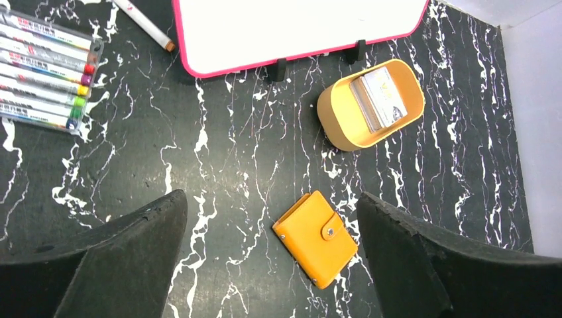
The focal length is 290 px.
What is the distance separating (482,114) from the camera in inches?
23.97

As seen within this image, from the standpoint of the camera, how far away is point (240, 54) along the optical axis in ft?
1.107

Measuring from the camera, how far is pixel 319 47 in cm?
39.8

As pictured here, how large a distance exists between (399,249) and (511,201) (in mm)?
691

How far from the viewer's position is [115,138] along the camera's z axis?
302mm

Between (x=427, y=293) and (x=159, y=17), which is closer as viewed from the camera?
(x=427, y=293)

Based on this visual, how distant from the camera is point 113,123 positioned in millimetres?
303

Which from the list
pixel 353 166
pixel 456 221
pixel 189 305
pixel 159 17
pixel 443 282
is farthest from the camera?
pixel 456 221

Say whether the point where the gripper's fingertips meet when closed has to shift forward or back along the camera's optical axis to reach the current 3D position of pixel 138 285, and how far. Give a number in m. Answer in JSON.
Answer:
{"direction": "back", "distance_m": 0.054}

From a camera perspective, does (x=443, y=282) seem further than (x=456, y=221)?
No

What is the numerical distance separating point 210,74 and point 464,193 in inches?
20.15

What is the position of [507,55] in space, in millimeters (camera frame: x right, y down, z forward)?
(598, -275, 730)

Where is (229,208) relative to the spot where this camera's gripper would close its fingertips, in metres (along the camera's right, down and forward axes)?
(-0.053, 0.038, 0.194)

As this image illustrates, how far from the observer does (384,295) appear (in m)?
0.110

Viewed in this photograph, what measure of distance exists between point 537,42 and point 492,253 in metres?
0.884

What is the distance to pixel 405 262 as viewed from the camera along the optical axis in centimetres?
9.3

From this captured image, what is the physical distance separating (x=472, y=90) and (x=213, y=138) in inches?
22.71

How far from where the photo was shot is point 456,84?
1.922 ft

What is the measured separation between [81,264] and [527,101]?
0.909 metres

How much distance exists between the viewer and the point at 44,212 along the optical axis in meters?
0.266

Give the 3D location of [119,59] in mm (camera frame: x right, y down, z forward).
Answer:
(-173, -114, 315)

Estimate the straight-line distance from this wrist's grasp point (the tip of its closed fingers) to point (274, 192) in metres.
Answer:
0.223

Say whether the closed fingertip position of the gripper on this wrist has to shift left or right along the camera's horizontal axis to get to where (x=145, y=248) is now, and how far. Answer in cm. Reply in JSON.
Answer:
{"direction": "left", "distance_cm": 4.4}

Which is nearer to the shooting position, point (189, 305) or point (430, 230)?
point (430, 230)

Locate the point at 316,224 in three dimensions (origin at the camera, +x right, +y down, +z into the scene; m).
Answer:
(0.053, 0.081, 0.371)

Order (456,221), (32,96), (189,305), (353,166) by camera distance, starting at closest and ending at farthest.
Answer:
(32,96) < (189,305) < (353,166) < (456,221)

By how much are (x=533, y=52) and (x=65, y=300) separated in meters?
0.955
